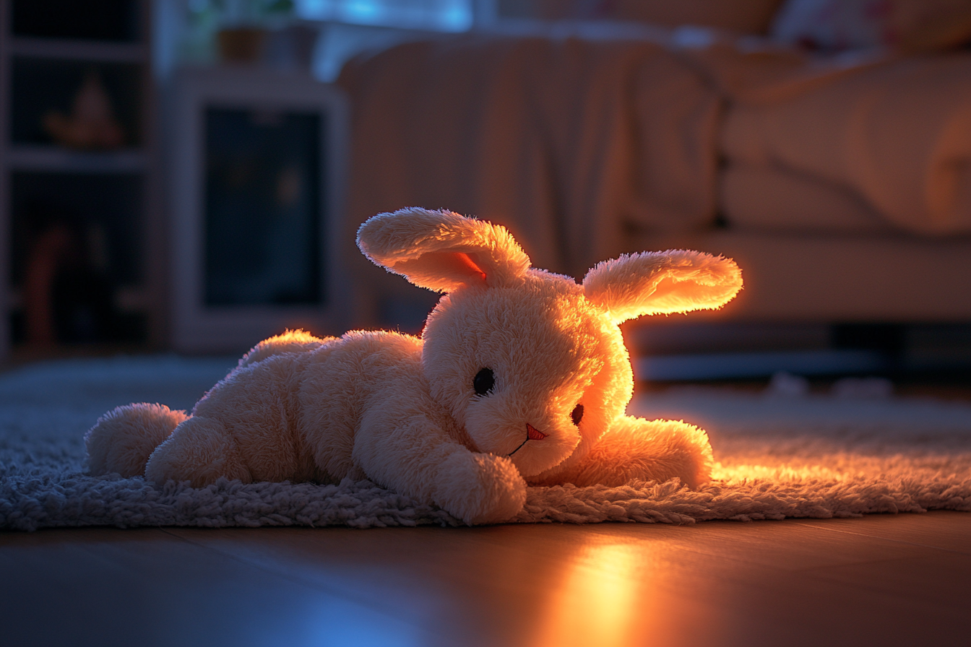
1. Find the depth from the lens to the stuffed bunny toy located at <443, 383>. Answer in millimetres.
~777 millimetres
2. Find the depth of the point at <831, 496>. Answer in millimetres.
~805 millimetres
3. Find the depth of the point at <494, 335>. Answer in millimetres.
~766 millimetres
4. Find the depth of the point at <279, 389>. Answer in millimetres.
~816 millimetres
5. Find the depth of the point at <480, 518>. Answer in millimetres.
~740 millimetres
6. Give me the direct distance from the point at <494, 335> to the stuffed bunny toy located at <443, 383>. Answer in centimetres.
~4 centimetres
